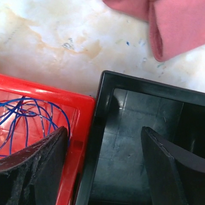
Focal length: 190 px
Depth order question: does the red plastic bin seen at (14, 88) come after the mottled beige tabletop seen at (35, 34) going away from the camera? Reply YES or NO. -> NO
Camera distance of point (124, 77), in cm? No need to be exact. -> Looks like 12 cm.
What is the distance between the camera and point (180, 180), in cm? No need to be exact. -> The camera is 7 cm from point (180, 180).
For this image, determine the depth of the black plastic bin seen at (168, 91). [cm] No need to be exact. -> Its depth is about 13 cm.
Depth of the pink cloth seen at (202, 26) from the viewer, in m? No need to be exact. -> Approximately 0.17 m.
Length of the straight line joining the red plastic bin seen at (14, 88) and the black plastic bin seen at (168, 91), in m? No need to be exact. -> Around 0.10 m.
